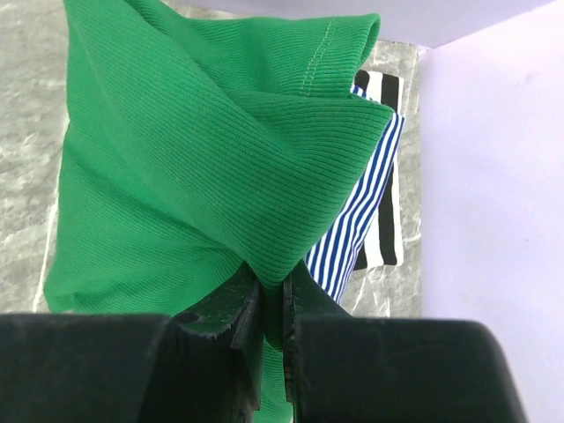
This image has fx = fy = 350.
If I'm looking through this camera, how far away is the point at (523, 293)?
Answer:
roughly 0.349 m
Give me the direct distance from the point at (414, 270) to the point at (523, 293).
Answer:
roughly 0.112 m
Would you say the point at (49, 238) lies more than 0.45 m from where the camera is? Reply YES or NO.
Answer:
NO
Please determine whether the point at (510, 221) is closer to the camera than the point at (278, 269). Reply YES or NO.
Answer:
NO
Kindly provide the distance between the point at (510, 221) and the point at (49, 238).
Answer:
roughly 0.408 m
